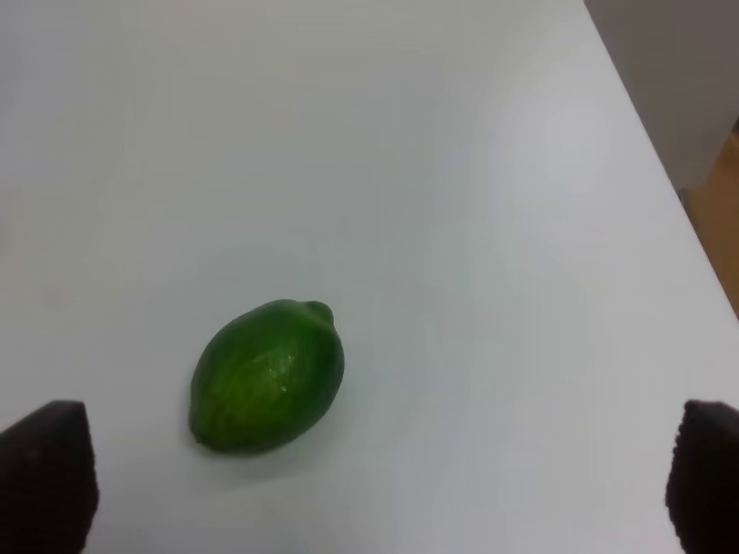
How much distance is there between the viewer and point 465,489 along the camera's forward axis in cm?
36.3

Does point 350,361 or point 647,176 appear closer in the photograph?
point 350,361

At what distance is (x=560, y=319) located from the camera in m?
0.413

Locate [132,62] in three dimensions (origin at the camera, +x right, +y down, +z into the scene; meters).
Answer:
(-0.187, -0.168, 0.554)

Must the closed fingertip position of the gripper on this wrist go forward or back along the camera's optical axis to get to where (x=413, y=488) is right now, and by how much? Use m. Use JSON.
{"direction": "forward", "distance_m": 0.244}

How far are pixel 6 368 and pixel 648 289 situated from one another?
381 millimetres

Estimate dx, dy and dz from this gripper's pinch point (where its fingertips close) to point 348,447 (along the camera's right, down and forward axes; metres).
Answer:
(-0.015, 0.061, 0.258)

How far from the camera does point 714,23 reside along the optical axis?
1036mm

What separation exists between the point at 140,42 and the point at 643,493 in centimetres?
48.6

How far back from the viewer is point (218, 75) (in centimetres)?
54.2

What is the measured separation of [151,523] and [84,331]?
0.127 metres

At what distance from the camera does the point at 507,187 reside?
18.45 inches

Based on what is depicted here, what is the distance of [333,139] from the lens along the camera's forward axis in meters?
0.500

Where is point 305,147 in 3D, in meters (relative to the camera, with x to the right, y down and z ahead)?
(-0.047, -0.093, 0.498)

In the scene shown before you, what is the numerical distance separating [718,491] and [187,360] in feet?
1.125

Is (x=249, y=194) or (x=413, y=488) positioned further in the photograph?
(x=249, y=194)

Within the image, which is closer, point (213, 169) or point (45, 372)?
point (45, 372)

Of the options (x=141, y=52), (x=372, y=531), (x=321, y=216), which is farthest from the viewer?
(x=141, y=52)

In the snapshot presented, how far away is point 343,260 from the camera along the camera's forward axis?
0.444m

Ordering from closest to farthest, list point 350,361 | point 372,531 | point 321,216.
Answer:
point 372,531
point 350,361
point 321,216

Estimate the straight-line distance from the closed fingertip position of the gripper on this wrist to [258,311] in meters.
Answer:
0.257

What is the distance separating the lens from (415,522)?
35.5 centimetres

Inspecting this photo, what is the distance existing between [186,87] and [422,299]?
0.846ft

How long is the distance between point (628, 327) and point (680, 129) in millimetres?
961

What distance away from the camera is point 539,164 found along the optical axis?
479mm

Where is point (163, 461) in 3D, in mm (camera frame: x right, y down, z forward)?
(-112, 98, 380)

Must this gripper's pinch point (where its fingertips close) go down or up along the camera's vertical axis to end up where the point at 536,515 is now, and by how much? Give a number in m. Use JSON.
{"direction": "down", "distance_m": 0.089}
